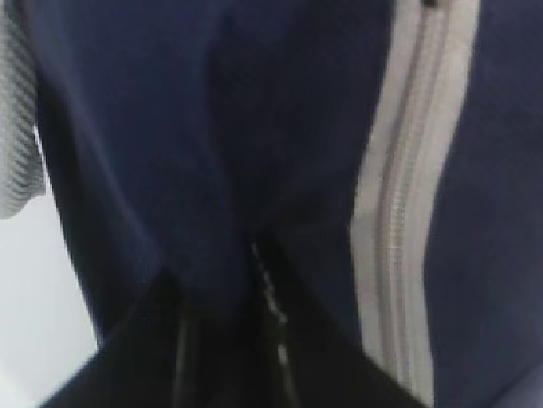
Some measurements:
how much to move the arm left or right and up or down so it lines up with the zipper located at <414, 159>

Right 2.9 centimetres, up 2.9 centimetres.

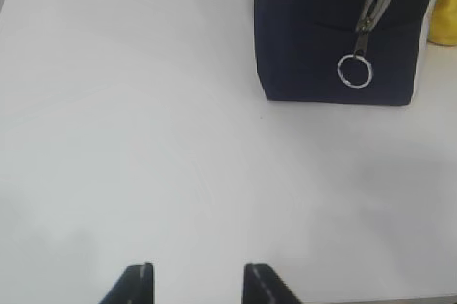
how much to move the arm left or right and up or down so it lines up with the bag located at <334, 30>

Right 10.9 centimetres, up 4.3 centimetres.

